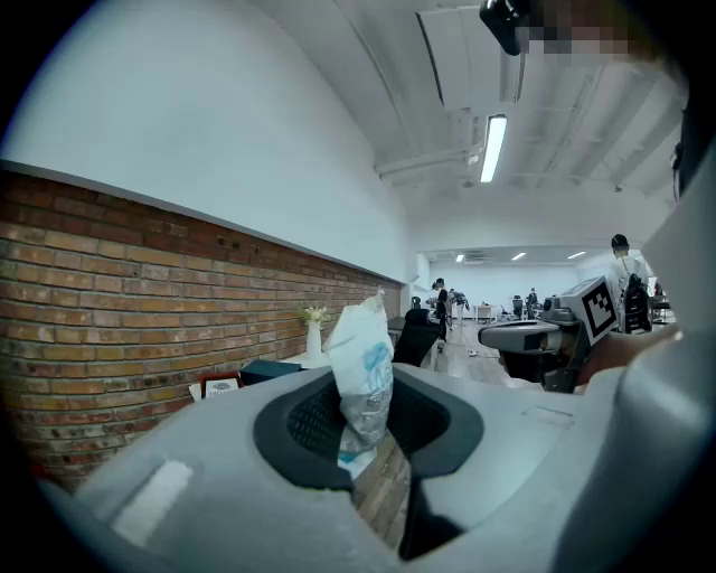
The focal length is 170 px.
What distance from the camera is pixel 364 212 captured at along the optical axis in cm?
163.8

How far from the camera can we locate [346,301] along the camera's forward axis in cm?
159.3

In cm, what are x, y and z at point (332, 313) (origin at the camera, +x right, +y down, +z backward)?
(-22.9, 25.3, -140.3)

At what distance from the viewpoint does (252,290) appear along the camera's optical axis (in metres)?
0.79

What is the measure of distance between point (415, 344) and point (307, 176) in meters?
1.68

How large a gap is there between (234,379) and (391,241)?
7.574 feet

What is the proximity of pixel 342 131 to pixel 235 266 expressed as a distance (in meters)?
1.52

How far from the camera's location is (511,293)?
4.93 metres

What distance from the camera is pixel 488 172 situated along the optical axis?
1.75 metres

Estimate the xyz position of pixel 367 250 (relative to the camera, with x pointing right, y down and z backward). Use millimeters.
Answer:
(77, -344, -1685)

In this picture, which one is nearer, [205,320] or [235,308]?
[205,320]

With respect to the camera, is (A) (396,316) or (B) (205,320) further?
(A) (396,316)

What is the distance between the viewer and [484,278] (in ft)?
17.36

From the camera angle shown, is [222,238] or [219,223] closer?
[219,223]

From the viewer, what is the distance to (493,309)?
17.298 ft

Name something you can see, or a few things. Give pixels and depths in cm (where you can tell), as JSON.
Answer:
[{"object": "brick wall", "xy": [112, 291]}, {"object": "white vase", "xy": [314, 336], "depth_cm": 101.2}]

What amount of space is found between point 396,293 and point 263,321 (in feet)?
8.62

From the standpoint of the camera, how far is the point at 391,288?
2.85 metres
